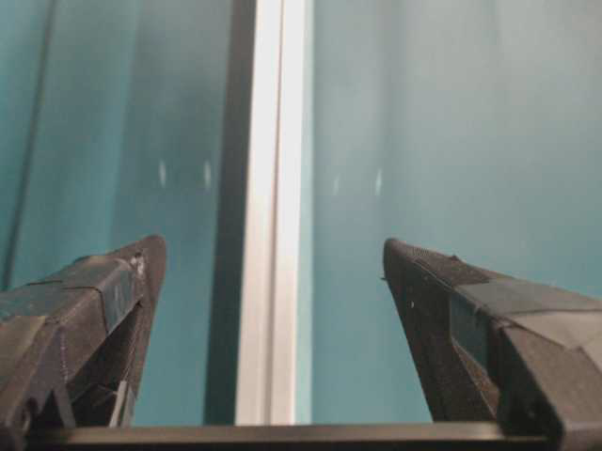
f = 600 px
Between point (328,358) and point (154,225), how far is it? Measure in millimetres.
About 141 mm
What's the depth to point (76,57)? Measure in millimetres.
About 442 mm
Next, the distance between point (311,356) and point (512,152). Measure in millimetres.
About 203 mm
Which is farther from the spot the photo was taken from, point (311,356) or point (512,152)?
Point (512,152)
Give the depth of point (434,168) relative to the camera. Measure in millimetres.
About 416 mm
